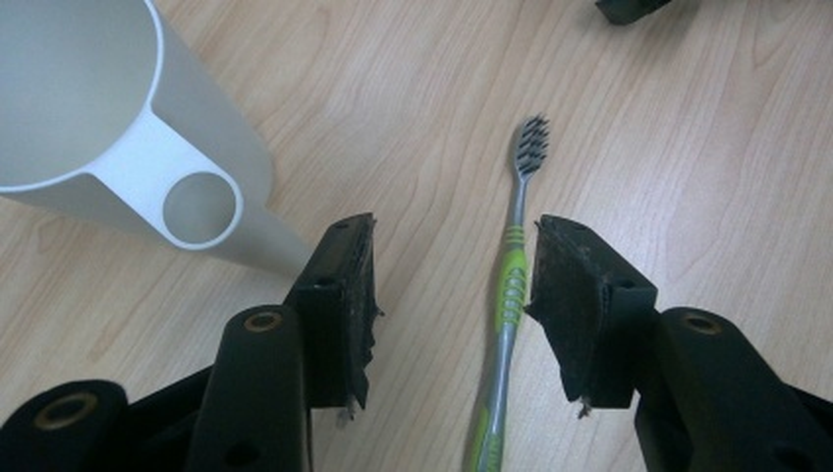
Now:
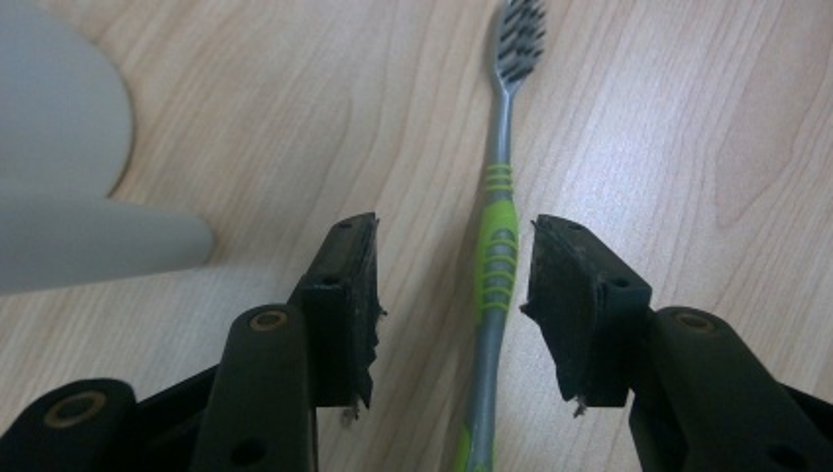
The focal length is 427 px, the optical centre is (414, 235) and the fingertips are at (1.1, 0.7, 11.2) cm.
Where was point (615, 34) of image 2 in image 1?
[596, 147]
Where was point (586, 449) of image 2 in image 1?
[590, 449]
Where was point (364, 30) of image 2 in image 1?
[429, 134]
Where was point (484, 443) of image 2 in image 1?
[497, 418]
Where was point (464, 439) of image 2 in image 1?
[484, 414]
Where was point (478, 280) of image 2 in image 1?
[499, 303]
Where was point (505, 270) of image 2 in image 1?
[517, 296]
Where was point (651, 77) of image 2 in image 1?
[620, 176]
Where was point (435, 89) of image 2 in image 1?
[474, 175]
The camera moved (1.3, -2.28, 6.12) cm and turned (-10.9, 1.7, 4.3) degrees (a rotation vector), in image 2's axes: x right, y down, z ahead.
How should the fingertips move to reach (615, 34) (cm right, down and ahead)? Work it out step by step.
In image 1: (596, 147)
Lens distortion: small
With the camera's turn undone = (596, 147) rotated by (10.9, -1.7, -4.3) degrees = (582, 45)
Disparity in x = 582 - 615 = -33 px
Pixels from centre = 582 - 414 = 168 px
Depth = (focal length * move right - pixels from centre * move ahead) / disparity = (427 * 1.3 - 168 * 6.12) / (-33) = (555.1 - 1028.16) / (-33) = -473.06 / (-33) = 14.3 cm
Right of the camera ≈ 6.9 cm
Down from the camera ≈ -6.9 cm
From the fingertips = (right, down, depth) - fingertips = (6.9, -6.9, 14.3) - (1.1, 0.7, 11.2) = (5.8, -7.6, 3.1) cm
Between the fingers? no
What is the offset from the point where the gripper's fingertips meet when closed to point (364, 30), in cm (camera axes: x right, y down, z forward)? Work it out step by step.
In image 1: (429, 134)
Lens distortion: small
With the camera's turn undone = (429, 134) rotated by (10.9, -1.7, -4.3) degrees = (406, 43)
Disparity in x = 406 - 364 = 42 px
Pixels from centre = 406 - 414 = -8 px
Depth = (focal length * move right - pixels from centre * move ahead) / disparity = (427 * 1.3 - (-8) * 6.12) / 42 = (555.1 - (-48.96)) / 42 = 604.06 / 42 = 14.4 cm
Right of the camera = (x - centre x) * depth / focal length = (364 - 414) * 14.4 / 427 = -1.7 cm
Down from the camera = (y - centre y) * depth / focal length = (30 - 235) * 14.4 / 427 = -6.9 cm
From the fingertips = (right, down, depth) - fingertips = (-1.7, -6.9, 14.4) - (1.1, 0.7, 11.2) = (-2.8, -7.6, 3.2) cm
Between the fingers? no
